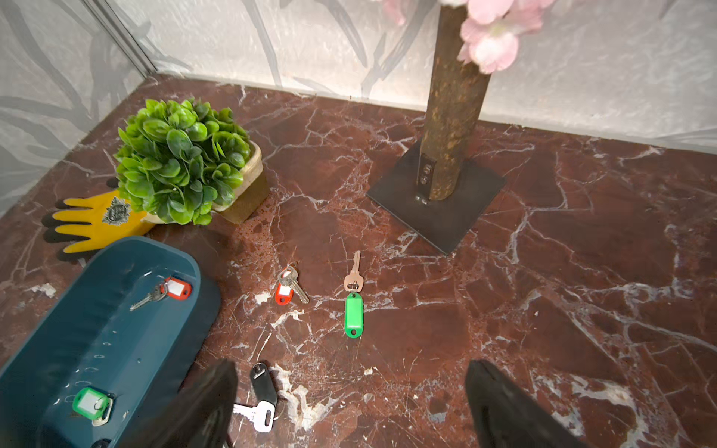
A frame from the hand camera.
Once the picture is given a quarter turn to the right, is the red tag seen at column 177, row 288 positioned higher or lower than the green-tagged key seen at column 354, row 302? Higher
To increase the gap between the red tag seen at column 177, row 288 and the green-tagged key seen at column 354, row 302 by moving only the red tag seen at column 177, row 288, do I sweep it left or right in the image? Left
